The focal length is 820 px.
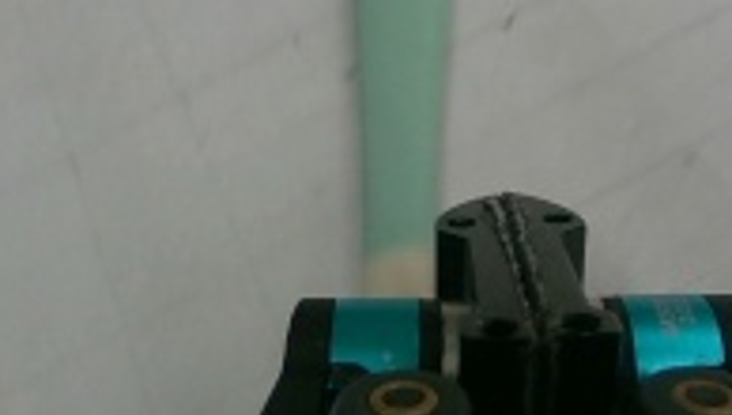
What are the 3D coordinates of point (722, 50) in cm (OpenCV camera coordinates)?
(5.9, -2.6, 13.2)

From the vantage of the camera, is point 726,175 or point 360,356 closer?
point 360,356

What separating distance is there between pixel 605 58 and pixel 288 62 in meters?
0.057

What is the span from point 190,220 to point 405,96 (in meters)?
0.043

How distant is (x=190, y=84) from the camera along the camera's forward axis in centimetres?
15.8

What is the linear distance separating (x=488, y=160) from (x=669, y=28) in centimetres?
3.9

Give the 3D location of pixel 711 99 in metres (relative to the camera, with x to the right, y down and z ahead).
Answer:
(0.056, -0.017, 0.129)

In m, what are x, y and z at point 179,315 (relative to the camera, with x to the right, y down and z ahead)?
(-0.030, 0.018, 0.135)

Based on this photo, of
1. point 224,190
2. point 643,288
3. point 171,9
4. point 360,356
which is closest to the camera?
point 360,356

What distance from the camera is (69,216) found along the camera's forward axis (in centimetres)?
15.0

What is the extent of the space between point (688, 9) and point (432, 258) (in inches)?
2.49

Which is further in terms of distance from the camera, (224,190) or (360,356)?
(224,190)

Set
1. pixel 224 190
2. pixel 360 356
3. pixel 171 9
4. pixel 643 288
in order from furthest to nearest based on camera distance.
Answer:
pixel 171 9
pixel 224 190
pixel 643 288
pixel 360 356

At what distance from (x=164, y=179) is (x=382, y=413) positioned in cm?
9.7

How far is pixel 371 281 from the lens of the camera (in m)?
0.122

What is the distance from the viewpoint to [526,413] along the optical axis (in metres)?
0.072

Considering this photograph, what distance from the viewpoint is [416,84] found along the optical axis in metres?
0.144

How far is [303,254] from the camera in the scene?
0.441 feet

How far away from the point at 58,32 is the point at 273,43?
0.048m

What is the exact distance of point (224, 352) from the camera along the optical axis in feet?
0.426

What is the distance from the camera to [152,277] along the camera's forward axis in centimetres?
14.0

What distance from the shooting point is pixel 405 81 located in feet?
0.476

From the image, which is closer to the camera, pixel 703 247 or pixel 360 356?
pixel 360 356
